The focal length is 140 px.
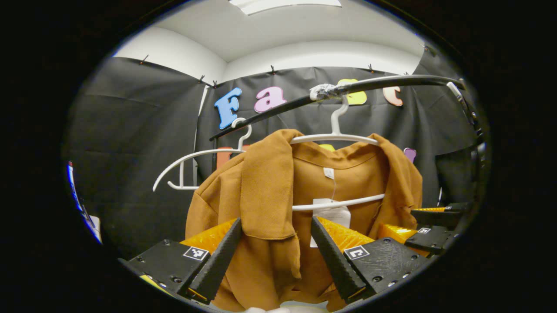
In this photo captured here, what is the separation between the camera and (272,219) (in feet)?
0.376

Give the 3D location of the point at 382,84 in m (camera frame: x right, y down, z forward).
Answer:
(0.130, -0.107, 0.111)

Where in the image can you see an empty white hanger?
(182, 174)

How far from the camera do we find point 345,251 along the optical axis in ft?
0.197

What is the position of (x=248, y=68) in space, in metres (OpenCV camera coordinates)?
(-0.374, -1.316, 1.372)

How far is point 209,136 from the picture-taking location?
0.872 m

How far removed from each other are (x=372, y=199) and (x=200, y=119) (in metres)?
1.094

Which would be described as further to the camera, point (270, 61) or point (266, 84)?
point (270, 61)

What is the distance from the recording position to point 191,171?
80.9 centimetres

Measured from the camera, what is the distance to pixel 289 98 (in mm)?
782

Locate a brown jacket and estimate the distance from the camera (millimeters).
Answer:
(270,191), 128 millimeters

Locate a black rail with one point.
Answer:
(391, 82)

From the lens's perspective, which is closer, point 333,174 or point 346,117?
point 333,174

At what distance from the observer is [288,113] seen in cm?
77.1

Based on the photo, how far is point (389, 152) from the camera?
0.456ft

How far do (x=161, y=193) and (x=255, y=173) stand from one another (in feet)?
2.806

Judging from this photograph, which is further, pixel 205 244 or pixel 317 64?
pixel 317 64

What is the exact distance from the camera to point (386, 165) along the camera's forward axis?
0.153 meters

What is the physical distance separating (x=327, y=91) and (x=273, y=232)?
20.0 cm

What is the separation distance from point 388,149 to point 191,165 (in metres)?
1.002
